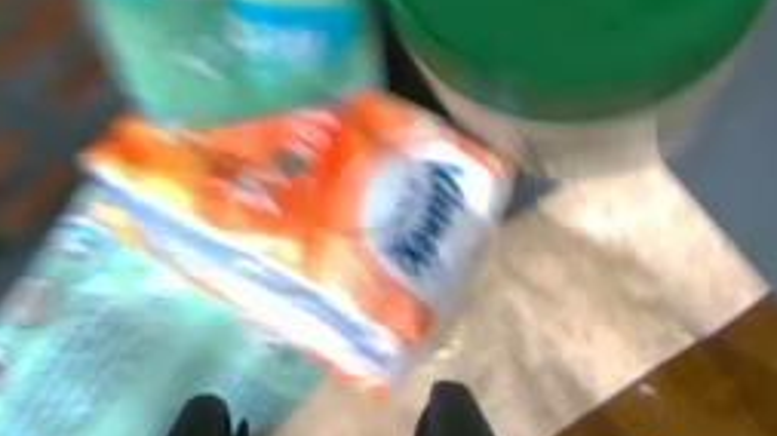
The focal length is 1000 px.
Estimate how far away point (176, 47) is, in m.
0.177
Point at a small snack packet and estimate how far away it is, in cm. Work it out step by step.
Pixel: (324, 210)
Endpoints: (229, 299), (349, 99)
Apparent size = √((349 - 229)² + (299 - 99)²) = 233 px
Physical size ≈ 4.7 cm
Depth = focal length × physical size / apparent size = 1000 × 4.7 / 233 = 20.2 cm
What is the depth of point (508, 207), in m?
0.222
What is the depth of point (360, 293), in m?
0.188
